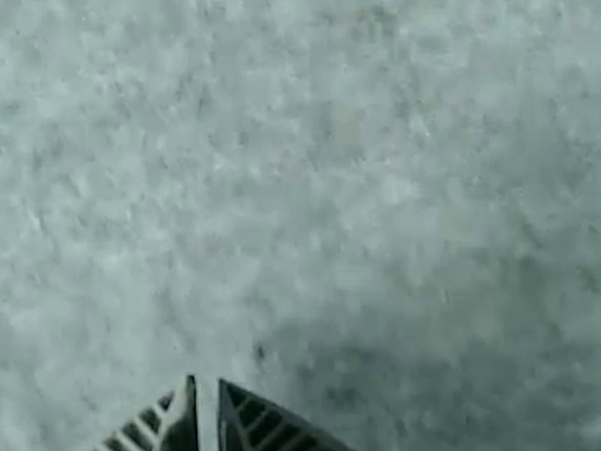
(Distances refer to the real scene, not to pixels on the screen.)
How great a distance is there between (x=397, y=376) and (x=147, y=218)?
63 millimetres

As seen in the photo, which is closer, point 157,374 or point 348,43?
point 157,374

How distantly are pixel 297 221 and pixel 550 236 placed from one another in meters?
0.051

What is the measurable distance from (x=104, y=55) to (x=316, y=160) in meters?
0.061

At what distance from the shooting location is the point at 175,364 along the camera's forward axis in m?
0.148

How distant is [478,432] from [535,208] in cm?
4.7

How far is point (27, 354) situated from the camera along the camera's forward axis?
0.152m

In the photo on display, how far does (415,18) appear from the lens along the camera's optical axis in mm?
174

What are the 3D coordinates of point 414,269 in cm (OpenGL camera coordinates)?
(2.3, -0.9, -15.2)

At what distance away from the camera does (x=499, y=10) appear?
17.1 centimetres

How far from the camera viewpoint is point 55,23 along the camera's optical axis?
0.188 m

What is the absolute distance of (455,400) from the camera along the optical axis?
0.140 metres

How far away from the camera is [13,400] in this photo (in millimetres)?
148

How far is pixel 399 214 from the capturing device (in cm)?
15.7

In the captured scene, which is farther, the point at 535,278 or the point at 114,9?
the point at 114,9

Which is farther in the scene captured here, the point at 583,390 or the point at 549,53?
the point at 549,53

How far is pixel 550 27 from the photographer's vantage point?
6.62 inches

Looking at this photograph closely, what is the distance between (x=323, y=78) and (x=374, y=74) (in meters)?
0.011

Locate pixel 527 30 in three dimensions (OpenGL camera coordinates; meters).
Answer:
(0.049, 0.042, -0.169)

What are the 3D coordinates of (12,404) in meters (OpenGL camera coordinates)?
(-0.058, -0.036, -0.148)

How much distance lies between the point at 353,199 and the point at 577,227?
45mm
